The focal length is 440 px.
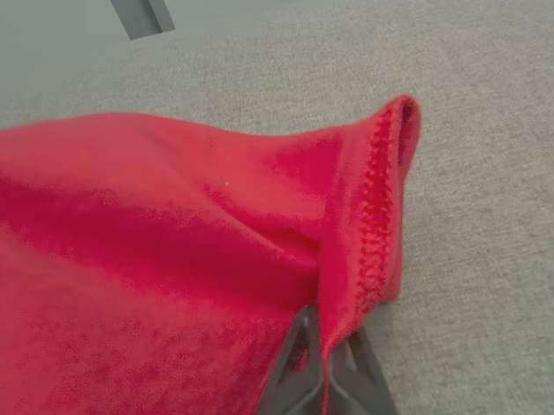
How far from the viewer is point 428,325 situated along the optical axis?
0.344ft

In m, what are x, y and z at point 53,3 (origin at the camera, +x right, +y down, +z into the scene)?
(-0.283, -0.255, 0.614)

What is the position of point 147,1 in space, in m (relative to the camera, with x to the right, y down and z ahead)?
(-0.168, -0.266, 0.626)

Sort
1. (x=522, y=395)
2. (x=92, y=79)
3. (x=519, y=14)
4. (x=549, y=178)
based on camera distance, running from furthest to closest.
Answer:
(x=92, y=79) > (x=519, y=14) > (x=549, y=178) > (x=522, y=395)

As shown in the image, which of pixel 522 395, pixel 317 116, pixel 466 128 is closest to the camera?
pixel 522 395

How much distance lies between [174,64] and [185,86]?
33mm

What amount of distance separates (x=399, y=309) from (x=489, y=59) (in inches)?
5.22

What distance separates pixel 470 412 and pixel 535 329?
2.8cm

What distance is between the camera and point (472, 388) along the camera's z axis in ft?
0.301

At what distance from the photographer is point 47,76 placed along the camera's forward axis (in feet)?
0.949

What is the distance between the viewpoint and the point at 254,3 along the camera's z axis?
0.612 m

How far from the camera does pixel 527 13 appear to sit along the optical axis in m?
0.213

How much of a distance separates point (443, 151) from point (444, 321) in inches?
2.69

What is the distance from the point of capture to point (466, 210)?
129mm

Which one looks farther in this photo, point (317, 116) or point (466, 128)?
point (317, 116)

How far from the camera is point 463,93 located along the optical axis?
17.3 cm

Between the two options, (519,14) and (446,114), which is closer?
(446,114)

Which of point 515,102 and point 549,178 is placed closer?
point 549,178

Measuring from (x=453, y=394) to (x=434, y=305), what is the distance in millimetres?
24

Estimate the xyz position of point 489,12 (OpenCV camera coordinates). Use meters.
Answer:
(0.106, -0.097, 0.222)

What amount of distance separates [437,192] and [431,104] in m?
0.050

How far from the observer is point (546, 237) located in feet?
0.382

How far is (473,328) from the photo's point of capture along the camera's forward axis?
0.102 metres
